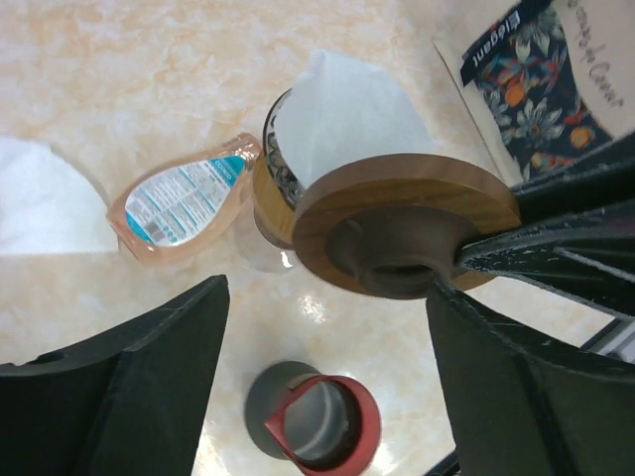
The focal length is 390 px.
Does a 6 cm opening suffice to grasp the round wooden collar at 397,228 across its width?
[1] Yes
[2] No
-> [2] No
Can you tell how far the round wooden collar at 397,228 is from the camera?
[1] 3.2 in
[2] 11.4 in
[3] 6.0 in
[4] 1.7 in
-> [3] 6.0 in
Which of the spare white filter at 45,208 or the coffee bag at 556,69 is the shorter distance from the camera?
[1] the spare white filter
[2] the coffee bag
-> [1] the spare white filter
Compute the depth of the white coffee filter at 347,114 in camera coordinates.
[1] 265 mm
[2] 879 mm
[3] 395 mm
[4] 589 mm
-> [1] 265 mm
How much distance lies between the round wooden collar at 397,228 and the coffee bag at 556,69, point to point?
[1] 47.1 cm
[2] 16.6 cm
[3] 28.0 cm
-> [1] 47.1 cm
